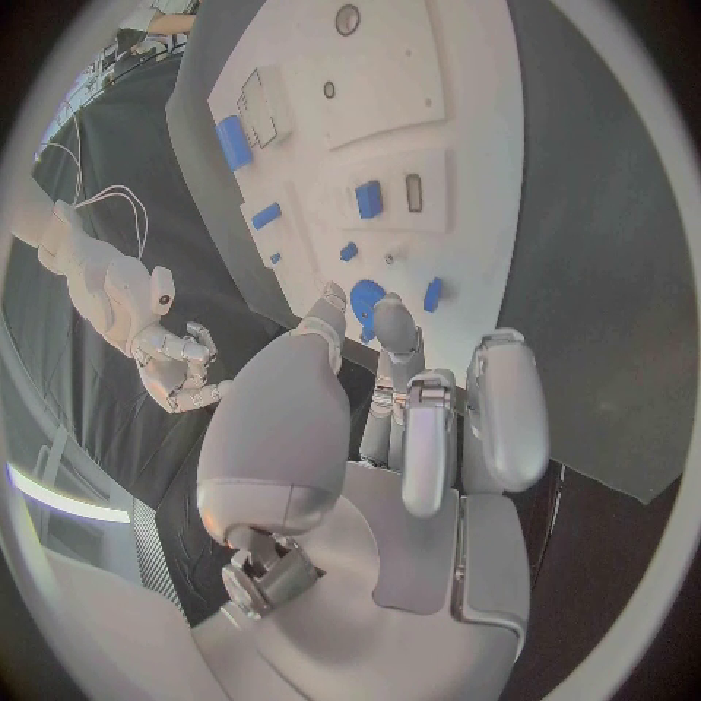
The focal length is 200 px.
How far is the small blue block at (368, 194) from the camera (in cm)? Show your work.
Physical size ~ 2.2 cm
Edge pixels: (367, 183), (372, 216)
Apparent size = sqrt((372 - 367)**2 + (216 - 183)**2) = 33 px
Distance = focal length * physical size / apparent size = 200 * 2.2 / 33 = 13.3 cm
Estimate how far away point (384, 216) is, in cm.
16.0
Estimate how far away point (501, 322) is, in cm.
15.4
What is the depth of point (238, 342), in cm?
114.9
